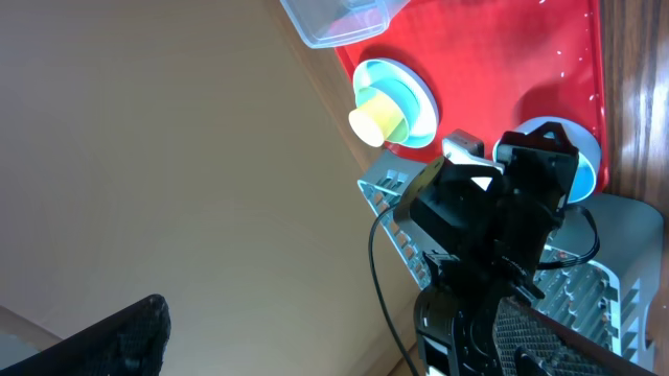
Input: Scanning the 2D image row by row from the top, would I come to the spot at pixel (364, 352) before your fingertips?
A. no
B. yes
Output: A.
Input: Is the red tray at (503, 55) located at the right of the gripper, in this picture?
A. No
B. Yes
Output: B.
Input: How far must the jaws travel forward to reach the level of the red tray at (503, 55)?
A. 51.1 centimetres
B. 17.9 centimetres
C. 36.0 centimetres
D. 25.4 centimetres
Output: C.
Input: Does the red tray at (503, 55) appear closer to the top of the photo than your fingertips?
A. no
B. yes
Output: B.
